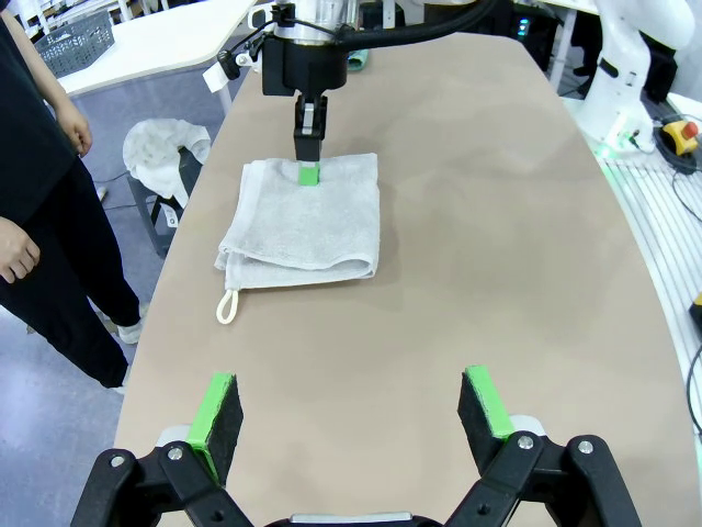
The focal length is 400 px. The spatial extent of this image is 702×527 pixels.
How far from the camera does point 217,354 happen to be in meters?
0.374

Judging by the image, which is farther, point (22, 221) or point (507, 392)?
point (22, 221)

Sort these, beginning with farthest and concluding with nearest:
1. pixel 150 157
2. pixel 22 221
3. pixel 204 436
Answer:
pixel 150 157 > pixel 22 221 > pixel 204 436

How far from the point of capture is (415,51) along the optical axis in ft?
2.382

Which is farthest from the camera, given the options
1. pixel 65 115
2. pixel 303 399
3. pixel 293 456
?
pixel 65 115

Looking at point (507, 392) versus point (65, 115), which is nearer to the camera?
point (507, 392)

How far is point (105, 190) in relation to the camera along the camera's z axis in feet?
6.168

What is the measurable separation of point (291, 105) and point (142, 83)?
2799 millimetres

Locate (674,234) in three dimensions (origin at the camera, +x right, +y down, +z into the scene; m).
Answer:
(0.650, -0.073, 0.607)

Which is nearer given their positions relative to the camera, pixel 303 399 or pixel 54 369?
pixel 303 399

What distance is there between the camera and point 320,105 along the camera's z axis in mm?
386

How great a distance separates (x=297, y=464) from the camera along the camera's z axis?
12.22 inches

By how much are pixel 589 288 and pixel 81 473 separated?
5.157ft

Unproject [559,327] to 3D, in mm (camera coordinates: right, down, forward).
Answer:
(217, 59, 369)

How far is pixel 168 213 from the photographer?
136.8cm

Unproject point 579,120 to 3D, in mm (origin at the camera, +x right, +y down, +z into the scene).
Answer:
(533, -349, 771)

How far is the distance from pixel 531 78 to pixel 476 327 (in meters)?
0.568

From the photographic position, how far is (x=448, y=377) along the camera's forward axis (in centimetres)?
35.0

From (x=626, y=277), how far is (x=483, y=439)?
419 mm

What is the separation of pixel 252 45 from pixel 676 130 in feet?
3.231

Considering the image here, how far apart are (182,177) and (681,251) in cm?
143.7

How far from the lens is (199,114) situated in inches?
87.51

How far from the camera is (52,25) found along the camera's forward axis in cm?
192.4
